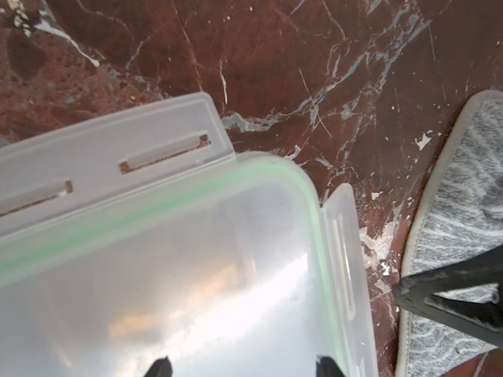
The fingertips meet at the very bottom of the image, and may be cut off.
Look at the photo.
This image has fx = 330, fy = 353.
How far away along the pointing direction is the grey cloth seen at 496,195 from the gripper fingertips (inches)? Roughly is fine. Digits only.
6
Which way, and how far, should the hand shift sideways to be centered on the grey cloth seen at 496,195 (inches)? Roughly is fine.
right: 8
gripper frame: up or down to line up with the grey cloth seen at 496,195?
down
